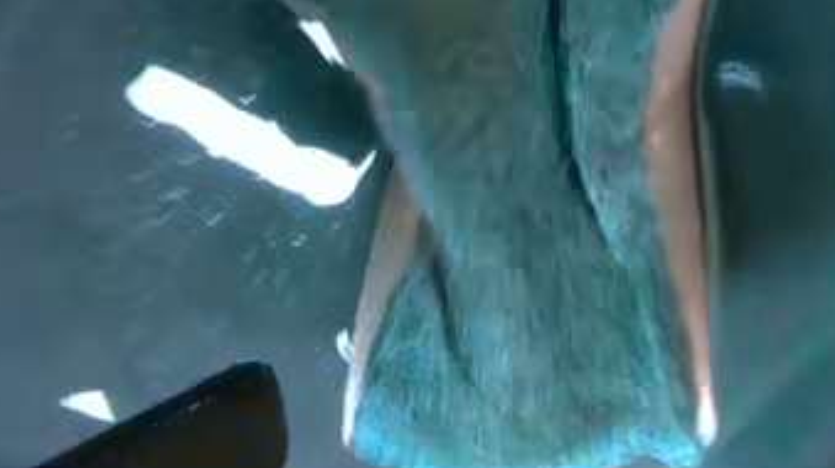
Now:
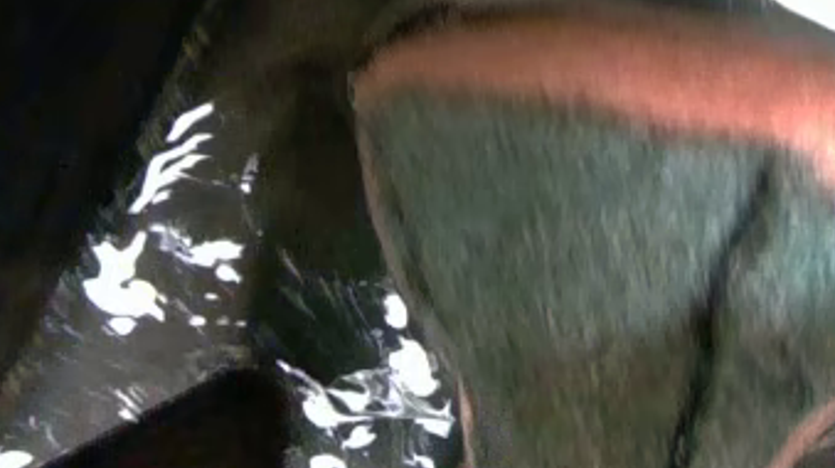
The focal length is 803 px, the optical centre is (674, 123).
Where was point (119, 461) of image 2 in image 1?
on the gripper
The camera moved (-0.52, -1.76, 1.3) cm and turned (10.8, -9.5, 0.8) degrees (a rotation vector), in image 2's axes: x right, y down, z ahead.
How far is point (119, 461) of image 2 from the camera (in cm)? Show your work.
In image 1: it moves with the camera, so can't triangulate
Depth ≈ 6.8 cm
